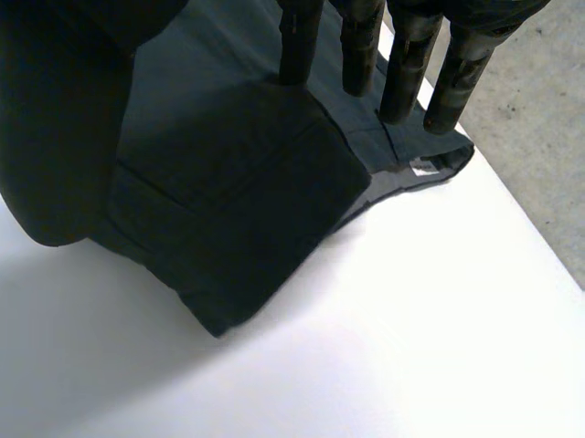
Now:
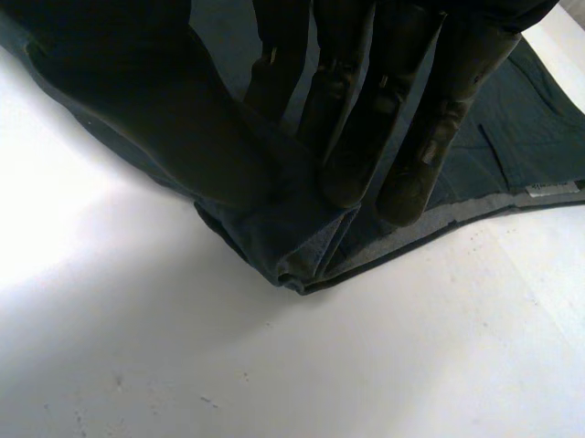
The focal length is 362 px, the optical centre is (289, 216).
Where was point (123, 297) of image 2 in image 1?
out of view
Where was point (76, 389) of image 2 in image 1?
out of view
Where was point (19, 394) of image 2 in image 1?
out of view
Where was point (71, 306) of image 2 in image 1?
out of view
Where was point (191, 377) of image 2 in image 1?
out of view
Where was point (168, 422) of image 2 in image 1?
out of view
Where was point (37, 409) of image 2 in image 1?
out of view
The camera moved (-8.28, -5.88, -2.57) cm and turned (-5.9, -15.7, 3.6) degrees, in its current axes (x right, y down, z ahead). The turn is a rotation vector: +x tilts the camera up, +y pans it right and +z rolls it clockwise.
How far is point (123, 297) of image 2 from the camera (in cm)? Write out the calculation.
Match in image 1: out of view, so can't triangulate
Estimated depth ≈ 13.6 cm
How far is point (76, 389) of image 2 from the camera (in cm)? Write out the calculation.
Match in image 1: out of view, so can't triangulate
Estimated depth ≈ 11.9 cm
